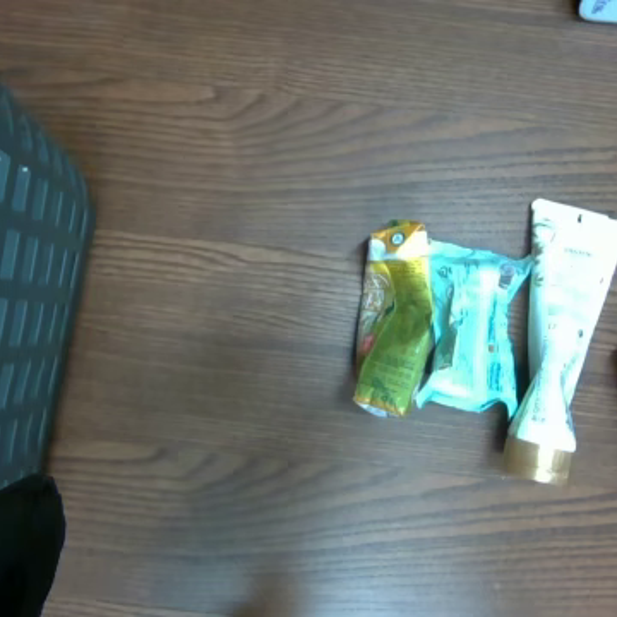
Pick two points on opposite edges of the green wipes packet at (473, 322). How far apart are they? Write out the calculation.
Physical size ≈ 11.9 cm
Edges: (464, 410), (481, 251)
Size in pixels = √((481 - 464)² + (410 - 251)²) = 160 px
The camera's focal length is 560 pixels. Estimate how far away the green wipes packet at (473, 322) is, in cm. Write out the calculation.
Depth = focal length × physical size / size in pixels = 560 × 11.9 / 160 = 41.6 cm
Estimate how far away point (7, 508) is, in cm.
8.1
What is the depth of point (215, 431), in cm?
43.0
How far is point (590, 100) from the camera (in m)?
0.45
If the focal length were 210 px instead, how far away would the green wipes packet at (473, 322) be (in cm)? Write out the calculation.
Depth = focal length × physical size / size in pixels = 210 × 11.9 / 160 = 15.6 cm
